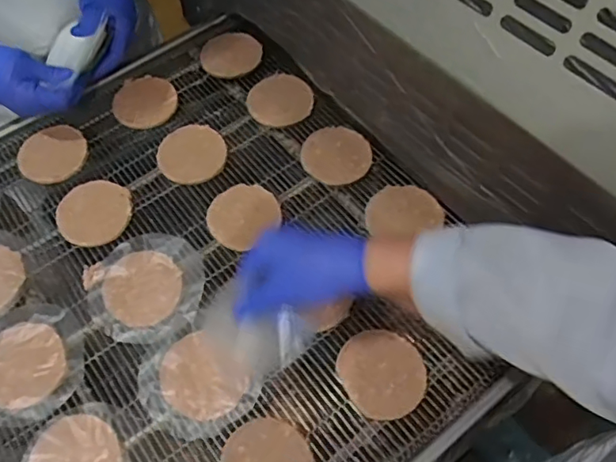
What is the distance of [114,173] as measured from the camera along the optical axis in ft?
2.214

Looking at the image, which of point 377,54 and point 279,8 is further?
point 279,8

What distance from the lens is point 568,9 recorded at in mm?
391

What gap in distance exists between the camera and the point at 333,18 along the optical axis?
0.559 m

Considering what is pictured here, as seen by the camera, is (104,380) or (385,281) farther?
(104,380)

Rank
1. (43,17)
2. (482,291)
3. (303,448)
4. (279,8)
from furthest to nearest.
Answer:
(43,17), (279,8), (303,448), (482,291)

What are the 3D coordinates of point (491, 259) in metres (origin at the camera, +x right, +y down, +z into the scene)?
(0.133, 0.021, 0.399)

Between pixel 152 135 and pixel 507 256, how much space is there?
0.480m

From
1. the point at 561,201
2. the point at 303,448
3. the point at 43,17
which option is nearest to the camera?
the point at 561,201

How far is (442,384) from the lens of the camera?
524 mm

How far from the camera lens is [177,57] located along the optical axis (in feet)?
2.575

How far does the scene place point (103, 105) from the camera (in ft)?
2.472

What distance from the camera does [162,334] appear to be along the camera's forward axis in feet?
1.854

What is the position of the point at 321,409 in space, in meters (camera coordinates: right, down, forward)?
(0.012, 0.169, 0.519)

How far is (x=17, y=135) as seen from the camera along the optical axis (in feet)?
2.353

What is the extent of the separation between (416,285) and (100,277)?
0.361m

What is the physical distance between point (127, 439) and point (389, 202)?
1.185 feet

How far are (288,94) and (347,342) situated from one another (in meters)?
0.349

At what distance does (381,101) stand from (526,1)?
18.1cm

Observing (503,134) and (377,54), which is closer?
(503,134)

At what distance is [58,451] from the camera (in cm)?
50.5

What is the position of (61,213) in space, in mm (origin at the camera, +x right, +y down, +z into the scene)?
(-284, -21, 633)

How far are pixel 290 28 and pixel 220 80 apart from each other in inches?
6.30
